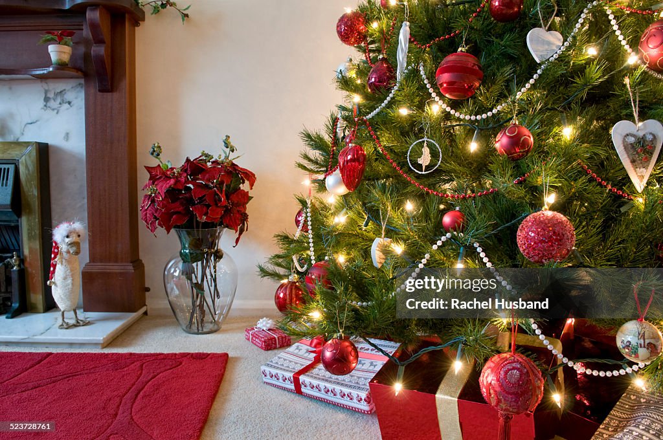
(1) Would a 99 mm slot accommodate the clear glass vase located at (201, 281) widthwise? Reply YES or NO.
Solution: NO
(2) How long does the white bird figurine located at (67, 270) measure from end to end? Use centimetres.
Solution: About 30.6 cm.
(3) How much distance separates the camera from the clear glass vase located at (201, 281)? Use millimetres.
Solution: 1689 mm.
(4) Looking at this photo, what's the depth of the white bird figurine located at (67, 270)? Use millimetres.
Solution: The white bird figurine located at (67, 270) sits about 1649 mm away.
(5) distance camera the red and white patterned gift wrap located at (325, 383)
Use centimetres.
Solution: That's 130.4 cm.
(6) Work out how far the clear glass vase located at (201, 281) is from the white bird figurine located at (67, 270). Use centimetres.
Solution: Somewhere around 38.1 cm.
